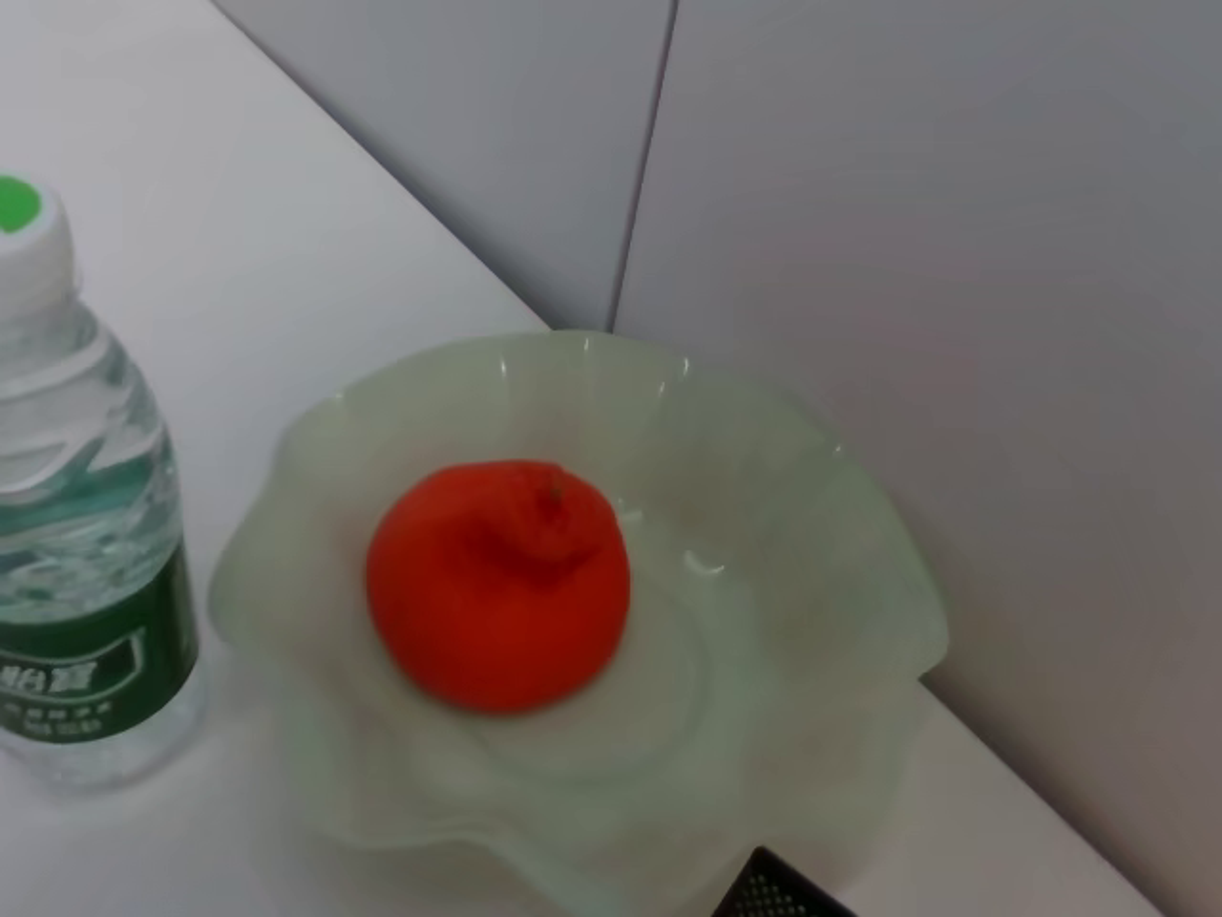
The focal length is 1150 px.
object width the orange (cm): 8.4
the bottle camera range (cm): 26.5
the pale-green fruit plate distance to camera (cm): 40.0
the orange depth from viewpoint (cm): 34.6
